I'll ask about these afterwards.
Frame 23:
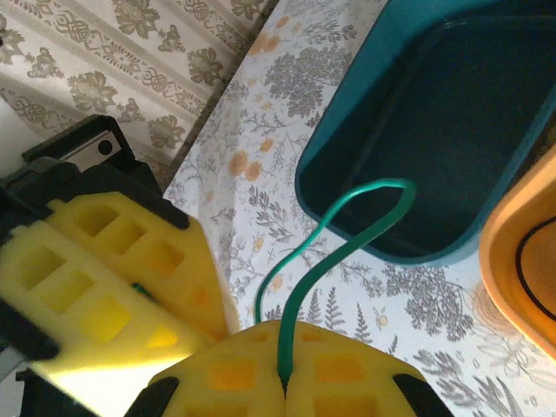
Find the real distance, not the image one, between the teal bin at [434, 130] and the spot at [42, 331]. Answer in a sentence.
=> The segment joining the teal bin at [434, 130] and the spot at [42, 331] has a length of 0.312 m.
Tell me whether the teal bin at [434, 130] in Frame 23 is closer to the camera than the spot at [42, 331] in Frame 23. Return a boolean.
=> false
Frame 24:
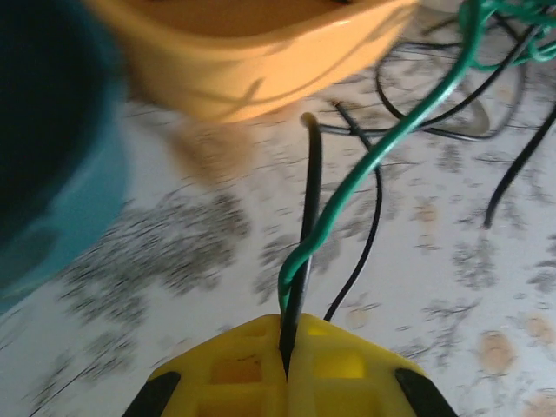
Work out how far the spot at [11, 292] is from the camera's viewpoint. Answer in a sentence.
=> The estimated depth of the spot at [11, 292] from the camera is 0.109 m.
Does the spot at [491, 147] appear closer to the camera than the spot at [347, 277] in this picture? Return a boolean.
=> false
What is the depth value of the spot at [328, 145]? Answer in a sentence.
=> Along the camera's viewing axis, the spot at [328, 145] is 0.174 m out.
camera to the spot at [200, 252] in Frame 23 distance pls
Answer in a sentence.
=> The distance from the camera to the spot at [200, 252] in Frame 23 is 0.094 m.
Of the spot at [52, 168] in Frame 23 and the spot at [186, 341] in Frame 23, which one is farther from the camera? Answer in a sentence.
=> Checking the spot at [186, 341] in Frame 23 against the spot at [52, 168] in Frame 23, the farther from the camera turns out to be the spot at [52, 168] in Frame 23.
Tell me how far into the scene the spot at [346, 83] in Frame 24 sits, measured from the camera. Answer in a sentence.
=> From where the picture was taken, the spot at [346, 83] in Frame 24 is about 0.187 m away.
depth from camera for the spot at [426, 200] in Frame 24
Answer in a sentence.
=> The spot at [426, 200] in Frame 24 lies at roughly 0.172 m from the camera.
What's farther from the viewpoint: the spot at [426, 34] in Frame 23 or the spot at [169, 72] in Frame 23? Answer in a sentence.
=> When the spot at [426, 34] in Frame 23 and the spot at [169, 72] in Frame 23 are compared by camera distance, the farther is the spot at [169, 72] in Frame 23.
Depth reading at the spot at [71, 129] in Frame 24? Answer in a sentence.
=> The camera sees the spot at [71, 129] in Frame 24 at a depth of 0.153 m.
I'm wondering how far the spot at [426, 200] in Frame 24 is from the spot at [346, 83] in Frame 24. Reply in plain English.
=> Straight-line distance, the spot at [346, 83] in Frame 24 to the spot at [426, 200] in Frame 24: 0.077 m.
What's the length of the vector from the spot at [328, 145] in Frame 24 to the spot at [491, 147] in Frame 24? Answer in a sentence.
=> As the crow flies, the spot at [328, 145] in Frame 24 to the spot at [491, 147] in Frame 24 is 0.094 m.
